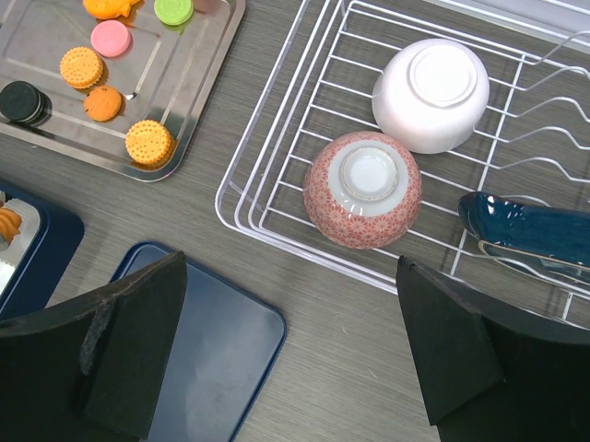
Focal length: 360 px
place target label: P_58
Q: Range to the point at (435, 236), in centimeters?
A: It's 36.6 cm away.
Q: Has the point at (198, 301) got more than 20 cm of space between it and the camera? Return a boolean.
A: True
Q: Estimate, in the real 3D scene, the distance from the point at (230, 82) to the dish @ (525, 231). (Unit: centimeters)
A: approx 32.6 cm
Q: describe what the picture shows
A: A gripper looks down at a grey wood-grain surface with a white rack of upturned bowls on the right and trays, a container and toy-like cookies on the left.
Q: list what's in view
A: Two upside-down bowls and a glossy dark blue item in a white wire rack, a metal tray with small colourful pieces, a flat blue tray, a dark blue container and the gripper fingers.
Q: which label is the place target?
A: The place target is P_58.
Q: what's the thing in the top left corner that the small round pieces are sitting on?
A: a silver metal tray
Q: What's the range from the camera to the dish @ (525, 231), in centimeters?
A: About 24.7 cm from the camera.
